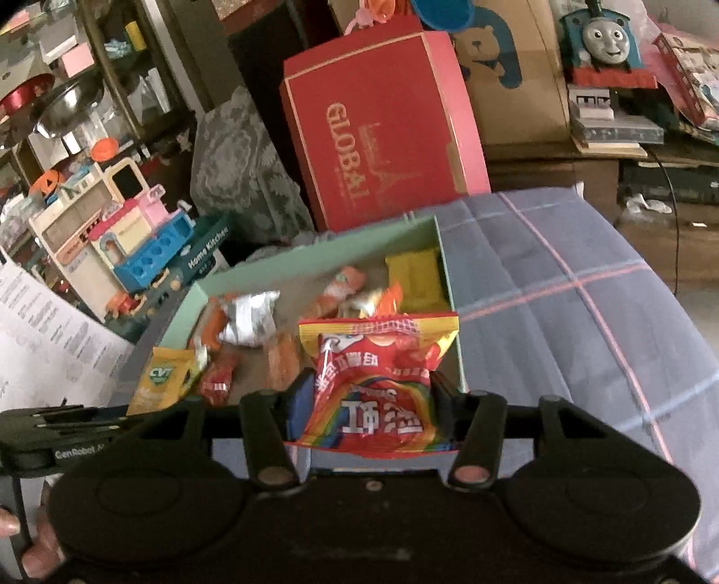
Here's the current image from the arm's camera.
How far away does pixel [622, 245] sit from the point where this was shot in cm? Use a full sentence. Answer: The z-distance from the camera to pixel [622, 245] is 34.1cm.
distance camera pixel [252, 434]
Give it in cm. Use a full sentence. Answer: The distance between the camera and pixel [252, 434] comes out to 6.9cm.
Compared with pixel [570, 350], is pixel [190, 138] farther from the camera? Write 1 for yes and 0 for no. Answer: 1
